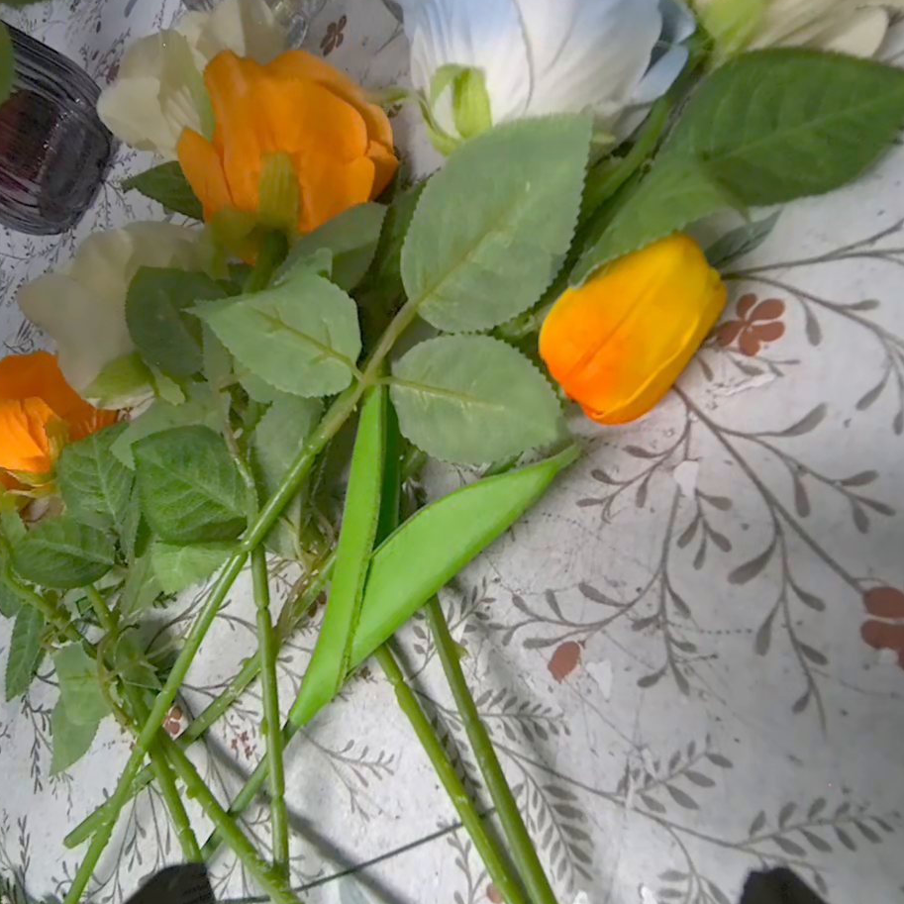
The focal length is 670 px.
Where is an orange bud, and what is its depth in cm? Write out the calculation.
Location: (624, 329)
Opposite edges: (559, 383), (717, 274)
Apparent size = √((717 - 559)² + (383 - 274)²) = 192 px
Physical size ≈ 4.3 cm
Distance = focal length × physical size / apparent size = 670 × 4.3 / 192 = 15.0 cm
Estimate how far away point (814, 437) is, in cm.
15.8
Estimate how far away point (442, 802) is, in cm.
19.4
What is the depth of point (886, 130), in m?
0.153
